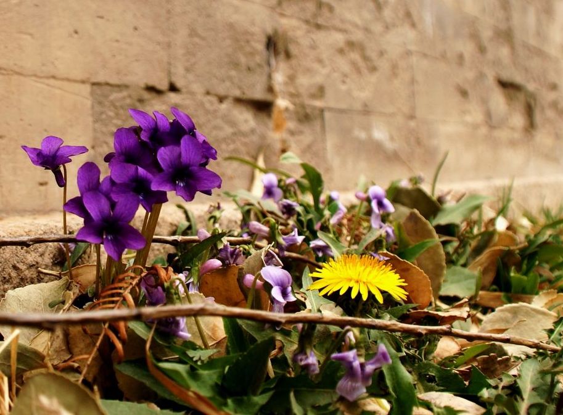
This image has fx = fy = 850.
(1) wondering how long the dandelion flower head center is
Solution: 33 mm
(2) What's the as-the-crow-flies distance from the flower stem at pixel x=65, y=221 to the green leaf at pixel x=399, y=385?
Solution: 131 mm
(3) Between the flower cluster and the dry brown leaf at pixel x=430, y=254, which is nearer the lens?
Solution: the flower cluster
